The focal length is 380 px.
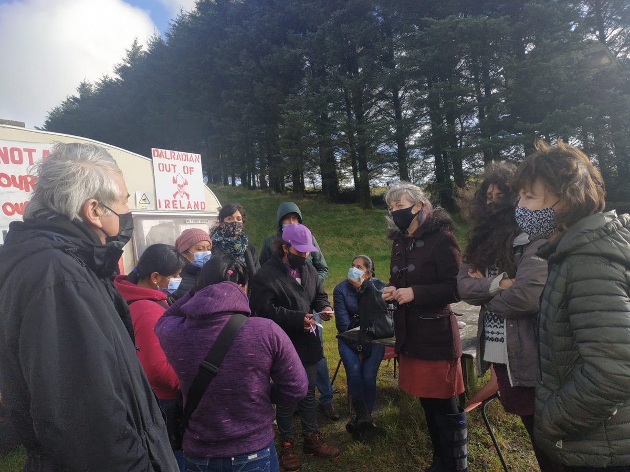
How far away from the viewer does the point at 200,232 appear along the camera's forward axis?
336 cm

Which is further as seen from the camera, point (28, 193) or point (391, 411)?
point (28, 193)

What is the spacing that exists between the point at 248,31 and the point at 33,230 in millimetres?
27419

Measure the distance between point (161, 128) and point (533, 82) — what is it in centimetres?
2514

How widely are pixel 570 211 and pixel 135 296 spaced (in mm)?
2295

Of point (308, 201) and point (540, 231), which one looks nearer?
point (540, 231)

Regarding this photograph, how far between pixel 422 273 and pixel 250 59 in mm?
25084

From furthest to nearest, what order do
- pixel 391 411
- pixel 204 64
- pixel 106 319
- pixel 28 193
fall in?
pixel 204 64
pixel 28 193
pixel 391 411
pixel 106 319

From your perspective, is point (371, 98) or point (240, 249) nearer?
point (240, 249)

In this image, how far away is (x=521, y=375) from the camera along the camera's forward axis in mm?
1886

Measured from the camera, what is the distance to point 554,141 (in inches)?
560

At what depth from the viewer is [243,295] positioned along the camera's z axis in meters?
1.81

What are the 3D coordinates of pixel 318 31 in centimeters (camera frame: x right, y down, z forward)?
(20, -1184, 2186)

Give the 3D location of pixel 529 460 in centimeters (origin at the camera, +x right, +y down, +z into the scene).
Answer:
(165, 173, 292)

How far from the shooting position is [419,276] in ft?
8.56

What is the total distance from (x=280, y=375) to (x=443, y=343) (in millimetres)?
1211

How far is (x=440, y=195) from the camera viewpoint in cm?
1914

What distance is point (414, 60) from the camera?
1797 centimetres

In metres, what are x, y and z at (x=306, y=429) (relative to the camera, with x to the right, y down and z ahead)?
(-0.07, 1.65, 3.22)

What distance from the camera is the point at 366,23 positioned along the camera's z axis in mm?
20797

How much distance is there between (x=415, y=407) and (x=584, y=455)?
230 centimetres

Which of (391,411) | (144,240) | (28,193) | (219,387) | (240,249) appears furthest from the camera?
(144,240)

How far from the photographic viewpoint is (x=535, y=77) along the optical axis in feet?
46.1
